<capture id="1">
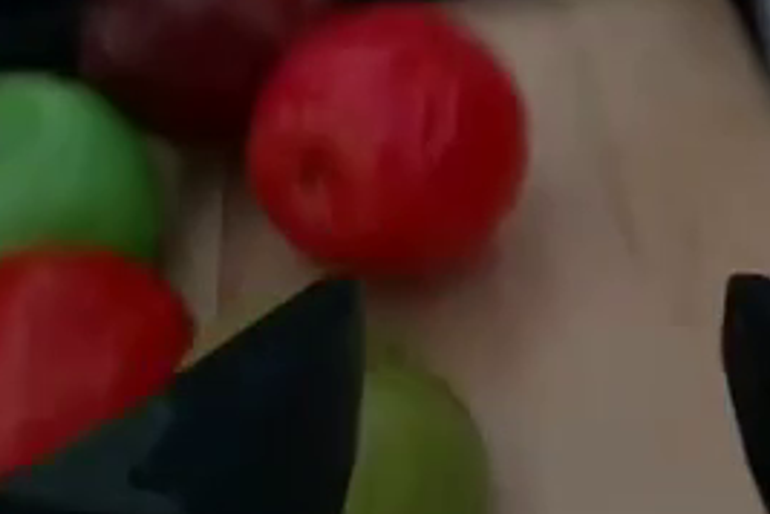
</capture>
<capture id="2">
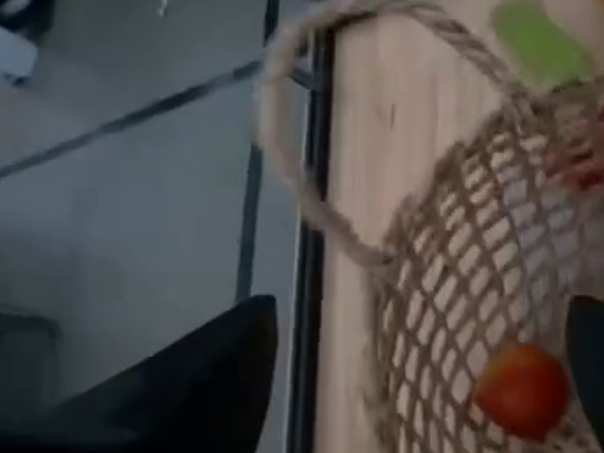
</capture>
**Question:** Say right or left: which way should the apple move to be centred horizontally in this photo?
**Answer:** Left.

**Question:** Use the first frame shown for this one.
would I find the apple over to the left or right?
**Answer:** Left.

